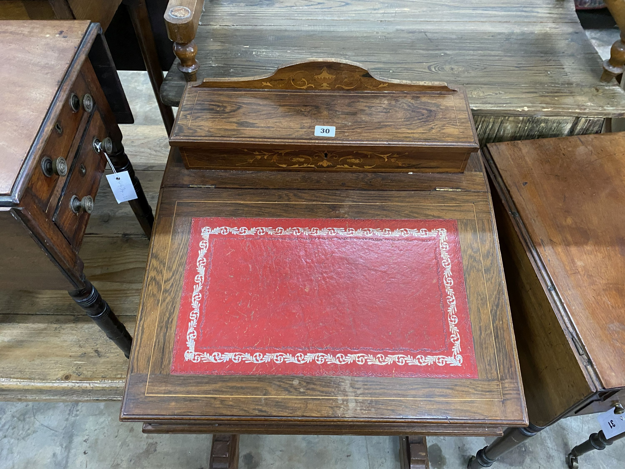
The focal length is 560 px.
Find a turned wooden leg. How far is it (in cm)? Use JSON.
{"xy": [141, 199], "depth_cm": 106.5}
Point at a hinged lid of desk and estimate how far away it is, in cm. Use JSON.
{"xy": [324, 304], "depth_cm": 83.4}
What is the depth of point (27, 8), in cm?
90.4
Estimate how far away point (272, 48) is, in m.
1.179
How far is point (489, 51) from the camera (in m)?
1.166
